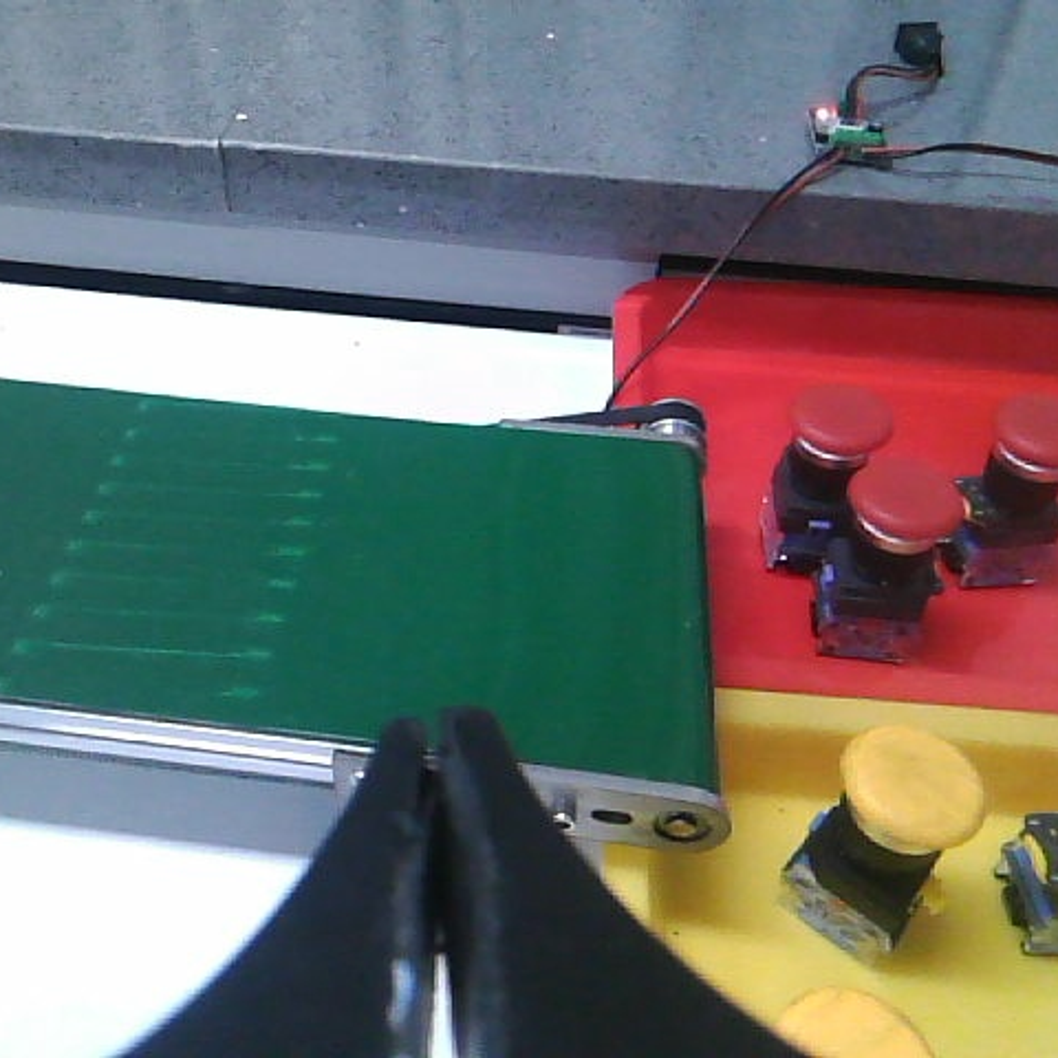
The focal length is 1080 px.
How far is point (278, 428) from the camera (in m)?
0.413
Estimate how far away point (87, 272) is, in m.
0.613
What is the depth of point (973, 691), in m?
0.411
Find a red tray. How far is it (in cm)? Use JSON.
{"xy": [1054, 644], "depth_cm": 42.8}
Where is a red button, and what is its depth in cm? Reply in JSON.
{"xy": [843, 419], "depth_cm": 41.1}
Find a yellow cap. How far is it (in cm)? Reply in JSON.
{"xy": [911, 787], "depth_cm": 29.5}
